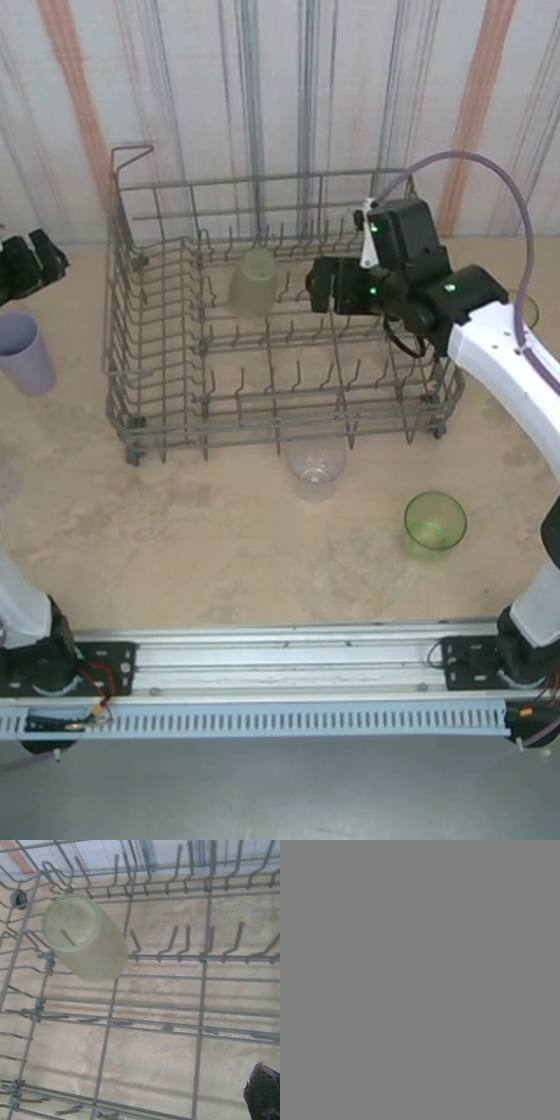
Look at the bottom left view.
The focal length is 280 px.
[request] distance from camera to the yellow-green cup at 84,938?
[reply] About 25.1 cm.
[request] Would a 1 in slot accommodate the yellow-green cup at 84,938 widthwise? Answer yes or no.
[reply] No
